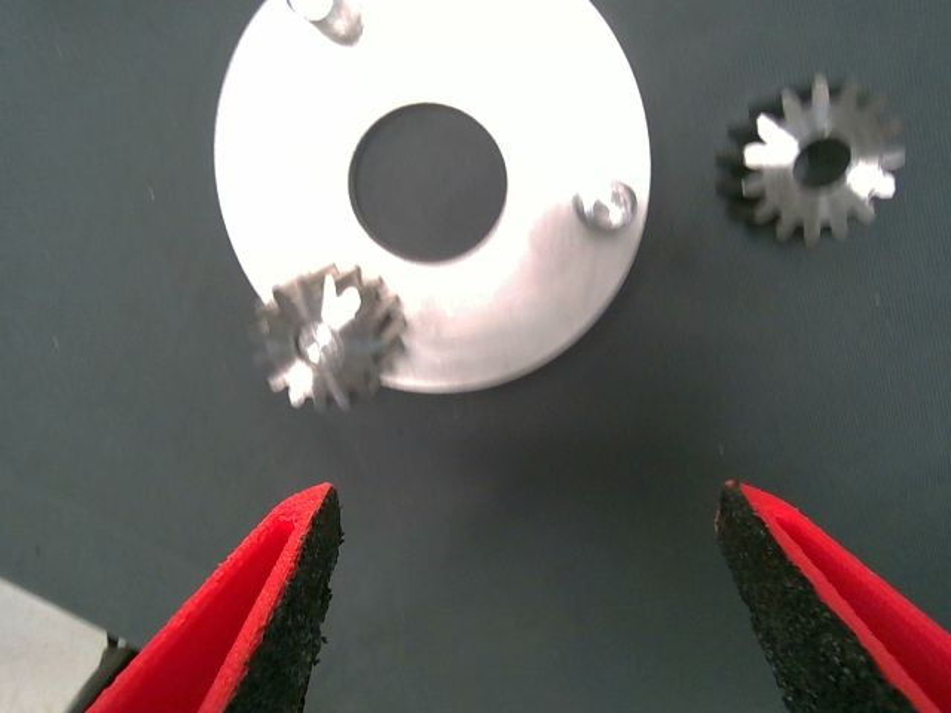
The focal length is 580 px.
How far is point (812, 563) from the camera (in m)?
0.079
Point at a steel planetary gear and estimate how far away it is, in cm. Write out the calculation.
Pixel: (843, 122)
Endpoints: (802, 230), (844, 84)
Apparent size = sqrt((844 - 802)^2 + (230 - 84)^2) = 152 px
Physical size: about 4.2 cm
Depth = focal length * physical size / apparent size = 580 * 4.2 / 152 = 16.0 cm
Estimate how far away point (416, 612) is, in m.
0.237
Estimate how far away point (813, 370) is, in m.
0.192
